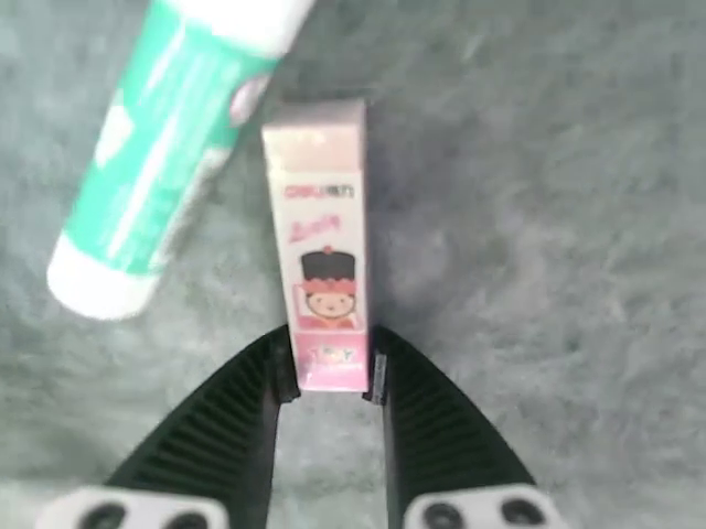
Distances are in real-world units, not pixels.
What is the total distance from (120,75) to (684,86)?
0.318 ft

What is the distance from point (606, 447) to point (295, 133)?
11.9cm

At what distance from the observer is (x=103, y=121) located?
94mm

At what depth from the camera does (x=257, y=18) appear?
0.218ft

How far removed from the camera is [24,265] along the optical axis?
11.3 cm

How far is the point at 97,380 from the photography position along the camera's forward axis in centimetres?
13.2

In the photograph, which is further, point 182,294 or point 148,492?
point 182,294

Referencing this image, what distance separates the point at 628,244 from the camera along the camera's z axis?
0.330ft

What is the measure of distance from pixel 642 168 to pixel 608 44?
0.024 m

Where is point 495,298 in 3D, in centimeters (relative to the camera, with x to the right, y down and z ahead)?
(3.3, 0.9, 11.0)

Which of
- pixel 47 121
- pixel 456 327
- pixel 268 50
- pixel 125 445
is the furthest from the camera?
pixel 125 445

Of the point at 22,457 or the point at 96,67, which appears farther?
the point at 22,457

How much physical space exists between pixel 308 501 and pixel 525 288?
0.096 metres

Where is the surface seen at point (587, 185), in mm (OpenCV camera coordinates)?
(45, -14, 94)

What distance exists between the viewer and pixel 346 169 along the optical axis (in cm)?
7.8

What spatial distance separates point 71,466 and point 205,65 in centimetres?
13.7

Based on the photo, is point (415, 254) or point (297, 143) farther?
point (415, 254)

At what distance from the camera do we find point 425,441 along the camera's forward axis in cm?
9.2

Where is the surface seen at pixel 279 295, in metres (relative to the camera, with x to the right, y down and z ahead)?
(-0.015, 0.009, 0.114)

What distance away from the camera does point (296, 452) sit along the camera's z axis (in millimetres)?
143

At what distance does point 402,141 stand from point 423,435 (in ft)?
0.179

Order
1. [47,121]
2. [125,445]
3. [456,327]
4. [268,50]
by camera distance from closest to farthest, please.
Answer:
[268,50], [47,121], [456,327], [125,445]

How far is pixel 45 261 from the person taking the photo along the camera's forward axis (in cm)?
11.2
